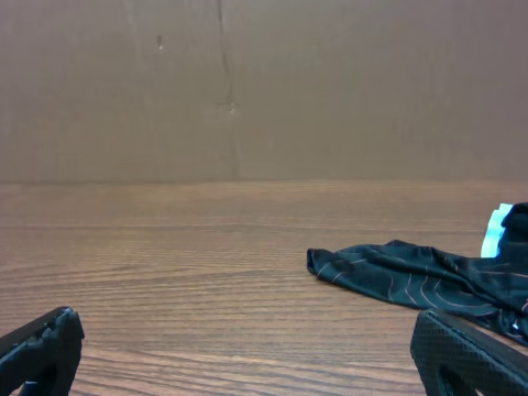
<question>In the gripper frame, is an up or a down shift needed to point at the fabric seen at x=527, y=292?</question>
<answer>It's down.</answer>
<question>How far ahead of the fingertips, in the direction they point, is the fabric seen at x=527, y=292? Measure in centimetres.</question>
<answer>Close to 18.0 centimetres.</answer>
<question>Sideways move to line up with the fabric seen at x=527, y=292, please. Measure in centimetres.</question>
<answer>My estimate is 24.7 centimetres right.</answer>
